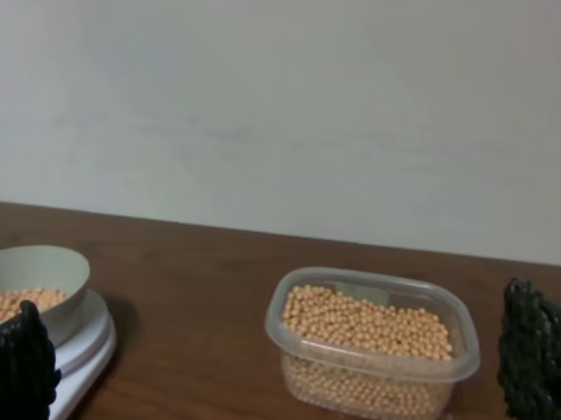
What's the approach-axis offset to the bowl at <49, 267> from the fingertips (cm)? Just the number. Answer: 27.5
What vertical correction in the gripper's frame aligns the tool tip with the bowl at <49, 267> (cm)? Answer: down: 17.6
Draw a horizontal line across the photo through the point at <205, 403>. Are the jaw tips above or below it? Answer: above
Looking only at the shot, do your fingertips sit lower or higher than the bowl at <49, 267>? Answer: lower
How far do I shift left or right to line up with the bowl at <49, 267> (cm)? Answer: left: 20.1
